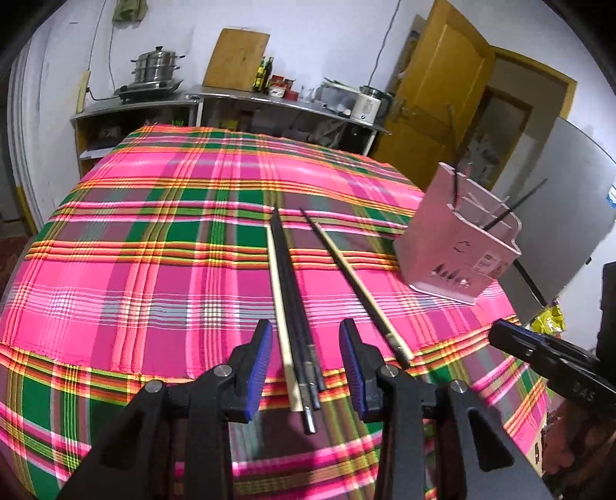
The straight-line distance between the surface at (360, 80) and the surface at (395, 264) is one hundred seventy-one centimetres.
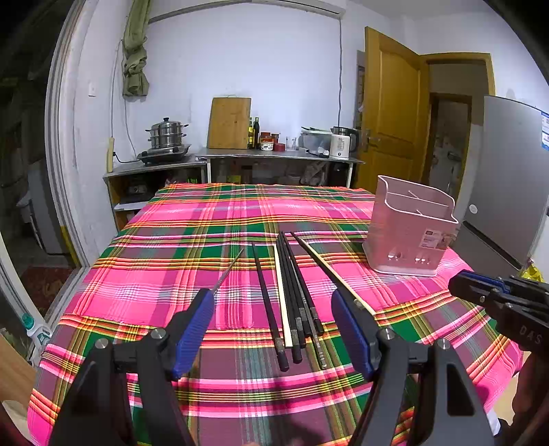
The straight-line distance between the surface at (417, 102) and the surface at (366, 270) is two hundred one centimetres.
